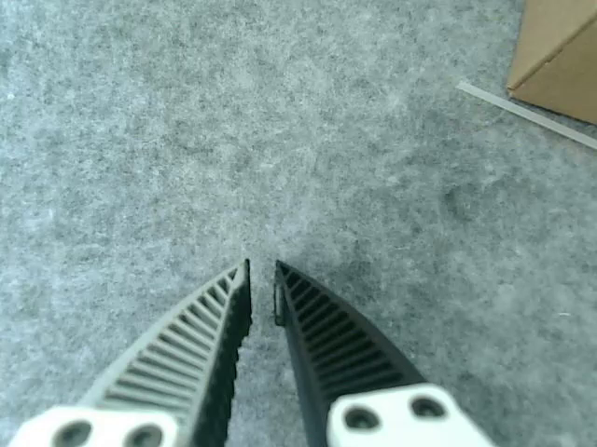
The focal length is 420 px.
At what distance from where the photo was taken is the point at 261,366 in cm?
13.5

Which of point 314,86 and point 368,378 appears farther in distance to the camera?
point 314,86

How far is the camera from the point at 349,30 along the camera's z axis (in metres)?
0.158

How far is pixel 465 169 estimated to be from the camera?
5.92 inches

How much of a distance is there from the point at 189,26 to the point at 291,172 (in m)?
0.067

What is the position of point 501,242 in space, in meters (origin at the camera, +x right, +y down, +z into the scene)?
(0.071, 0.005, 0.146)

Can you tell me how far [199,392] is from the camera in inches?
3.19

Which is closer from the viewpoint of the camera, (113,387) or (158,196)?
(113,387)

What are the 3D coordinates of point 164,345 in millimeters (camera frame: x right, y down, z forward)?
(-30, 26, 94)

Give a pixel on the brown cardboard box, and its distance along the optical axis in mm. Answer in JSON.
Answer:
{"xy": [560, 56], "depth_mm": 131}

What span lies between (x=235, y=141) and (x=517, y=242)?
10.5 cm

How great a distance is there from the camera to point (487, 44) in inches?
6.32

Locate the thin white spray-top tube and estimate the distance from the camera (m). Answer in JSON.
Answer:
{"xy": [522, 111], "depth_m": 0.156}

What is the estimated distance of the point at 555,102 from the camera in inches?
5.95

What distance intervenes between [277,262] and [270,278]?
0.010m

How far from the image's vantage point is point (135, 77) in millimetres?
150

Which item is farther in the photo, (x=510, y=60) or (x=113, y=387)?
(x=510, y=60)

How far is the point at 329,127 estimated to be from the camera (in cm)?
15.1

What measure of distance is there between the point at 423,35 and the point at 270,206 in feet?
0.290
